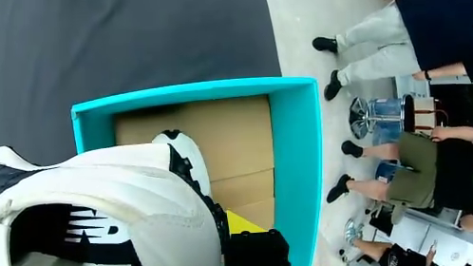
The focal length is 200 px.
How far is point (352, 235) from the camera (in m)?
1.624
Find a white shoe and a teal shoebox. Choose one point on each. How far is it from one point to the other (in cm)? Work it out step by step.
White shoe: at (183, 144), depth ≈ 28.2 cm
Teal shoebox: at (293, 95), depth ≈ 28.1 cm
Offset in the image plane ≈ 18.0 cm
Depth offset = 28.2 − 28.1 = 0.1 cm
Straight-line distance = √(offset in the image plane² + depth offset²) = √(18.0² + 0.1²) = 18.0 cm
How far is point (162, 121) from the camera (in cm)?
32.6
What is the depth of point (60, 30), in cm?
26.0
